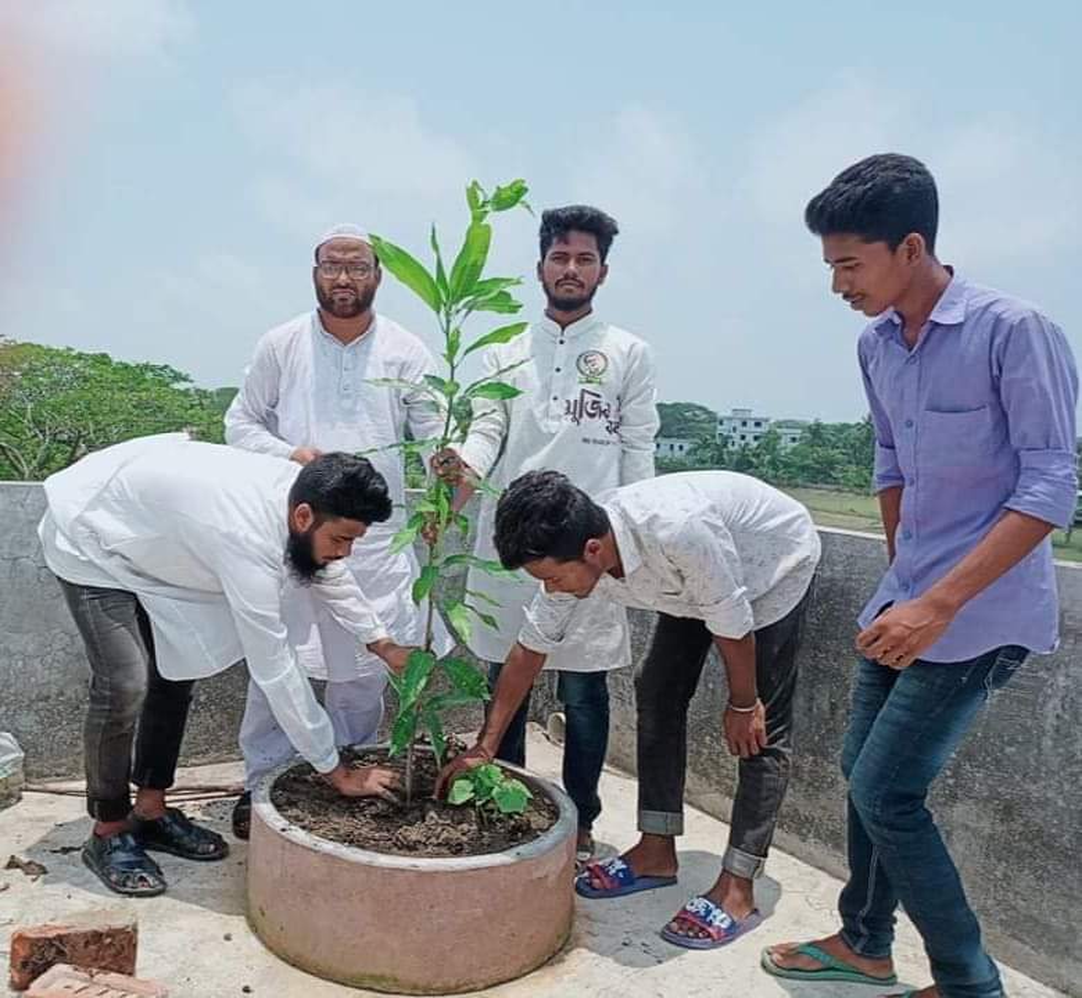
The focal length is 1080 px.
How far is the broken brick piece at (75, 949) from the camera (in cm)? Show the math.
Edge pixels: (9, 958), (138, 941)
Actual size: about 23.6 cm
Size in pixels = sqrt((138 - 9)^2 + (958 - 941)^2) = 130 px
Depth = focal length * actual size / size in pixels = 1080 * 23.6 / 130 = 196.1 cm
